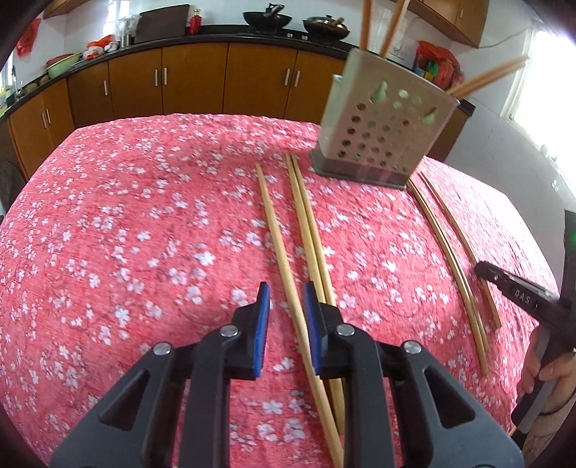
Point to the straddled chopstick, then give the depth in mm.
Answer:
(275, 230), 169 mm

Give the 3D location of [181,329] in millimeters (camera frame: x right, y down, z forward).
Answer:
(-63, 56, 113)

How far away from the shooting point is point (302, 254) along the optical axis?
16.6 centimetres

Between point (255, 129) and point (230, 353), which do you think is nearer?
point (230, 353)

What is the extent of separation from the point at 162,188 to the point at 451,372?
0.987ft

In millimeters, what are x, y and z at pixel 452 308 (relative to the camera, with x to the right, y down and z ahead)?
(155, 68, 157)

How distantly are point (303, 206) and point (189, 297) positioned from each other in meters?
0.119

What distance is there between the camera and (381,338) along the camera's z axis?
0.431 feet

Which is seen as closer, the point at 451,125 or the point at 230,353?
the point at 230,353

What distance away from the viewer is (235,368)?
0.203 ft

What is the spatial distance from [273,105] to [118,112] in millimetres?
1006

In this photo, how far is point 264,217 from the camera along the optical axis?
0.598ft

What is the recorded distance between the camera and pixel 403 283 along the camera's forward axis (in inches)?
6.48

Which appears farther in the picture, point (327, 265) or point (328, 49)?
point (328, 49)

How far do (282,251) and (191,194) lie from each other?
9.9 centimetres

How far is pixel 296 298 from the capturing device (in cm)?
14.0

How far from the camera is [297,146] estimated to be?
27.1 cm

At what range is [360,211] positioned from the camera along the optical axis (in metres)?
0.213
